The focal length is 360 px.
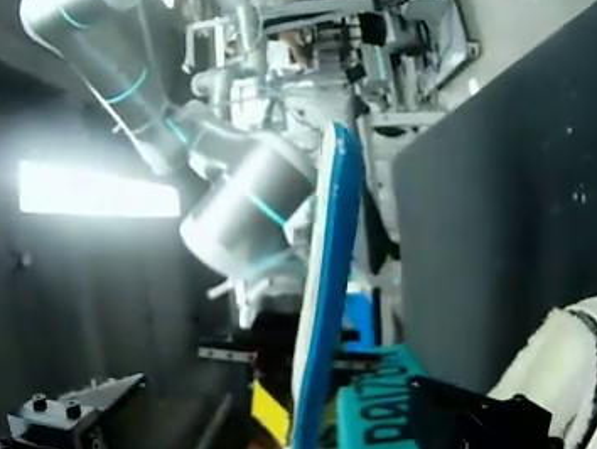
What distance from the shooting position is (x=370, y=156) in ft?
4.347

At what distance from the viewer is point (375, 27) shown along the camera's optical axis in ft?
6.797

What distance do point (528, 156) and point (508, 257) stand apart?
95 mm

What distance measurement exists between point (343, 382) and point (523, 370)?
137 mm

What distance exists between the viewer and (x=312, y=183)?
1.362 ft

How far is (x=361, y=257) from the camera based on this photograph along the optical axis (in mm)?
1514

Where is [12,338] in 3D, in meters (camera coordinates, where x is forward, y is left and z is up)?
(1.876, 2.071, -0.777)

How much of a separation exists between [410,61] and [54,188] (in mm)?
2646

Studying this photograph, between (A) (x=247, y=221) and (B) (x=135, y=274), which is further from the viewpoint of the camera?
(B) (x=135, y=274)

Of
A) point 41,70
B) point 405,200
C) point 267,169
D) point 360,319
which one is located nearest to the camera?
point 267,169

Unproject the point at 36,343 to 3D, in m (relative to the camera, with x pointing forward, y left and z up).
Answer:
(2.111, 2.036, -0.882)

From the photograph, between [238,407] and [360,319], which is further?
[238,407]

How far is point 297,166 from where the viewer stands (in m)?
0.399

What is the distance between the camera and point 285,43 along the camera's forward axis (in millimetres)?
3368

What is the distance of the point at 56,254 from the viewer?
246.8cm

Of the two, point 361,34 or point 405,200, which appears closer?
point 405,200

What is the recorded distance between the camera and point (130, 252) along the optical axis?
3.615m

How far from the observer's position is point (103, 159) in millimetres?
3076

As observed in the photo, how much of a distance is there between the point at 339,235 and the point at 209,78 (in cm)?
145.0

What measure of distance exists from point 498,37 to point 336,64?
261.3cm

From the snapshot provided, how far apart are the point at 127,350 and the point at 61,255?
1.415 metres

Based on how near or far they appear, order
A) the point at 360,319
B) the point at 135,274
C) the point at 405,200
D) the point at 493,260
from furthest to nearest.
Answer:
the point at 135,274 > the point at 360,319 > the point at 405,200 > the point at 493,260

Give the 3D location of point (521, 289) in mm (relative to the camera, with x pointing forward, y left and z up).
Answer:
(256, -190, -50)
